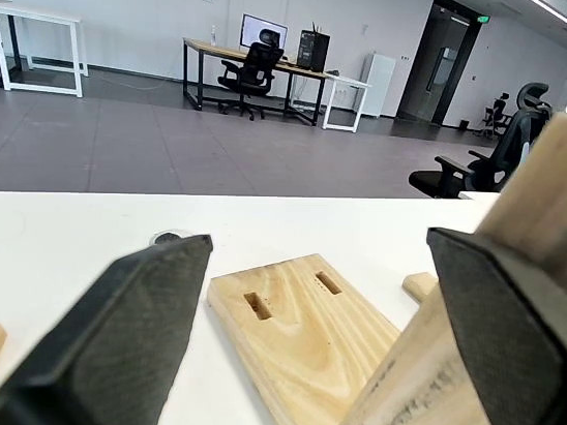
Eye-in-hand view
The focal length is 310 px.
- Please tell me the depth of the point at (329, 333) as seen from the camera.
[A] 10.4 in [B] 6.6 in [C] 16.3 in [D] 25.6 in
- A
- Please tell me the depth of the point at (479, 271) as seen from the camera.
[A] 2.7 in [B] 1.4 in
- A
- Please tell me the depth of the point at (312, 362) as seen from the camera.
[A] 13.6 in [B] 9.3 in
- B
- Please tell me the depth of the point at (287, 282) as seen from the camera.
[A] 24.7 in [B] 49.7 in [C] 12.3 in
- C
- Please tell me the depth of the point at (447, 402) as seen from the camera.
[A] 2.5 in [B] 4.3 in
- B
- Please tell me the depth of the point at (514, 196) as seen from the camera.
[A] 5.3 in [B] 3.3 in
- B
